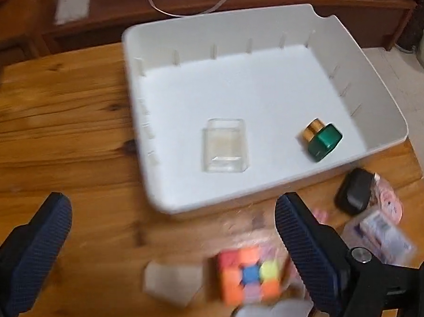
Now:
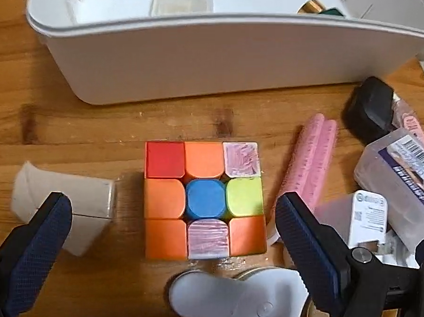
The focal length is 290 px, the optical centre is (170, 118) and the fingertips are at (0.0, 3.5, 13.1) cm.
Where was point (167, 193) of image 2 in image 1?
[232, 274]
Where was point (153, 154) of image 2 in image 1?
[224, 257]
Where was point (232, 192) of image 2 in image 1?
[263, 270]
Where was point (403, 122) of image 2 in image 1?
[380, 196]
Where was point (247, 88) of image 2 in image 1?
[271, 197]
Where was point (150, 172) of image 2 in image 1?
[223, 266]
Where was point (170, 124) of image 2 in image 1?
[225, 224]
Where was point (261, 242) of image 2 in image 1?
[278, 292]
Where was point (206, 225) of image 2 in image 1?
[251, 287]
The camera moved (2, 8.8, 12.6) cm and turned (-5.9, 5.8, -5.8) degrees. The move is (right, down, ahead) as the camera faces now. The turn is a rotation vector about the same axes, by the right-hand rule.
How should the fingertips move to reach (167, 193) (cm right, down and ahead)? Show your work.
In image 1: (232, 274)
Lens distortion: too large to triangulate
Estimated depth ≈ 12.0 cm
Right of the camera = (x - centre x) * depth / focal length = (167 - 170) * 12.0 / 290 = -0.1 cm
Down from the camera = (y - centre y) * depth / focal length = (193 - 118) * 12.0 / 290 = 3.1 cm
From the fingertips = (right, down, depth) - fingertips = (-0.1, 3.1, 12.0) - (0.0, 3.5, 13.1) = (-0.1, -0.4, -1.1) cm
Would the fingertips close on that exact spot? yes
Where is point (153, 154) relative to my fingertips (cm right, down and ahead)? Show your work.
In image 1: (224, 257)
Lens distortion: too large to triangulate
Estimated depth ≈ 12.7 cm
Right of the camera = (x - centre x) * depth / focal length = (153 - 170) * 12.7 / 290 = -0.7 cm
Down from the camera = (y - centre y) * depth / focal length = (154 - 118) * 12.7 / 290 = 1.6 cm
From the fingertips = (right, down, depth) - fingertips = (-0.7, 1.6, 12.7) - (0.0, 3.5, 13.1) = (-0.7, -1.9, -0.4) cm
Would the fingertips close on that exact spot? no
